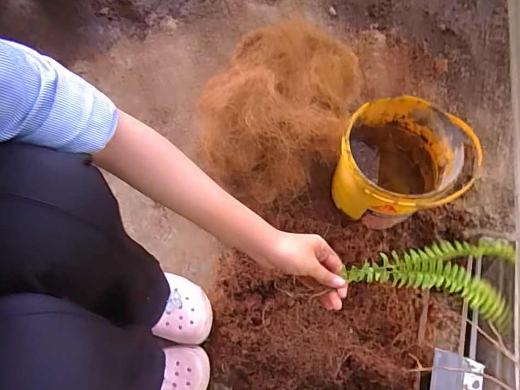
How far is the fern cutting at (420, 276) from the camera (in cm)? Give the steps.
Edge pixels: (346, 267), (509, 318)
Actual size: about 21.4 cm
Apparent size = sqrt((509 - 346)^2 + (318 - 267)^2) = 171 px
Focal length: about 410 px
Distance = focal length * actual size / apparent size = 410 * 21.4 / 171 = 51.3 cm
